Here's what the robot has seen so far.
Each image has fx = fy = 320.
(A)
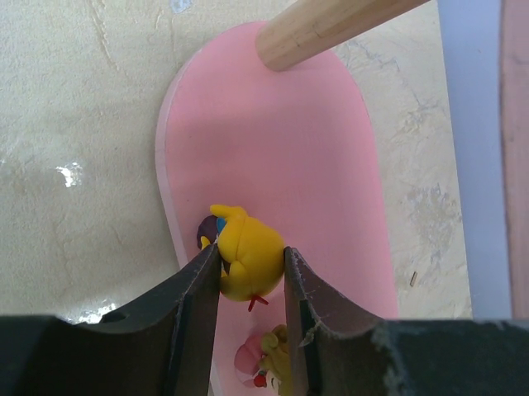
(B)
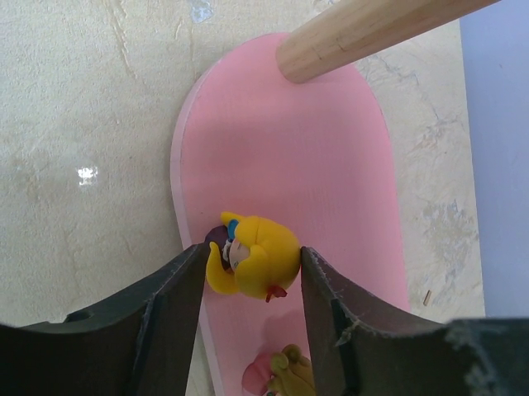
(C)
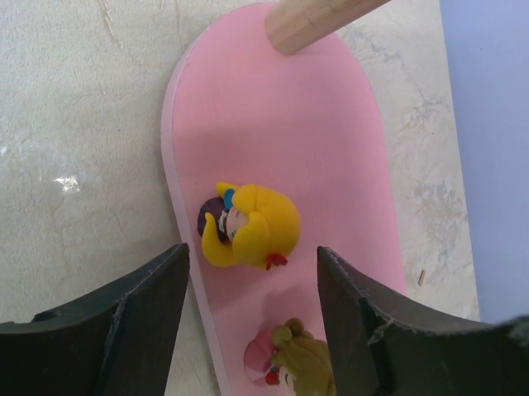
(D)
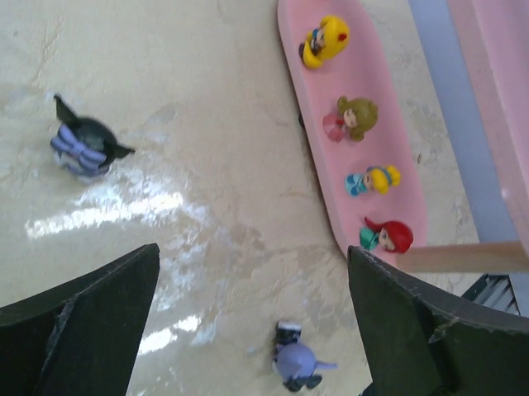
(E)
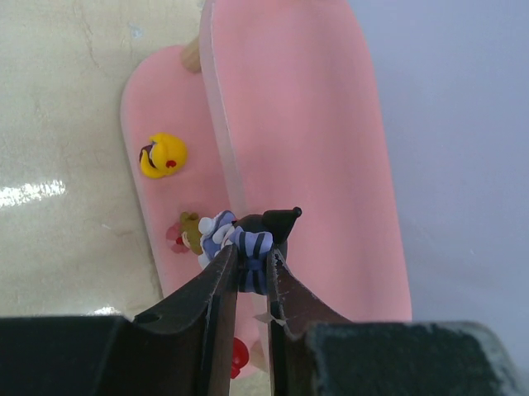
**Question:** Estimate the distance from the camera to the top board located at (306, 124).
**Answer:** 23.3 cm

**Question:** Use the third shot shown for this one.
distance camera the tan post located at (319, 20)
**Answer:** 16.4 cm

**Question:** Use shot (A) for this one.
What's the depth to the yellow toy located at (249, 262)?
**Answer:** 13.6 cm

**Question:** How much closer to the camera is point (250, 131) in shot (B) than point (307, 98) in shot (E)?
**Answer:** 4.9 cm

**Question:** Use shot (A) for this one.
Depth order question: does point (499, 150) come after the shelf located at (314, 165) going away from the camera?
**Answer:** Yes

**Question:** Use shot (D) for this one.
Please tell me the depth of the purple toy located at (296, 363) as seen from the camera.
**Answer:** 27.1 cm

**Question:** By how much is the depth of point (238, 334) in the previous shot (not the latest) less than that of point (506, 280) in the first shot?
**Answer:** 17.0 cm

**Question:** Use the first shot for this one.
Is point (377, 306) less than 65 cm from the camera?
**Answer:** Yes

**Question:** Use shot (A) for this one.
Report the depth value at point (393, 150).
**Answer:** 33.5 cm

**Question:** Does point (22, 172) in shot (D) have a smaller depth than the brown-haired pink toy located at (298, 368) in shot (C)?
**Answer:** No

